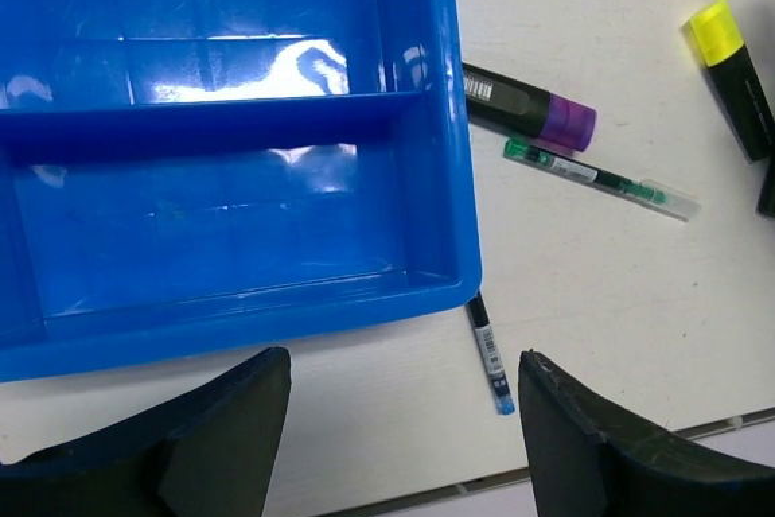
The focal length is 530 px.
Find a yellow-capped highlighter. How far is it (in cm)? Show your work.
Position in the image: (716, 32)
Edges: (706, 8), (767, 156)
Apparent size = √((767 − 706)² + (156 − 8)²) = 160 px
True size ≈ 10.6 cm
Depth = focal length × true size / apparent size = 530 × 10.6 / 160 = 35.1 cm
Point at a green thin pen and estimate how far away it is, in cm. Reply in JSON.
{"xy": [650, 194], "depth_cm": 33.6}
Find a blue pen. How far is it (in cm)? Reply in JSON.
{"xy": [491, 366], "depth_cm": 31.3}
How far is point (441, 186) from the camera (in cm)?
22.2
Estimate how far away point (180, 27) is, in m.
0.248
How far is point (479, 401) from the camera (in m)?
0.321
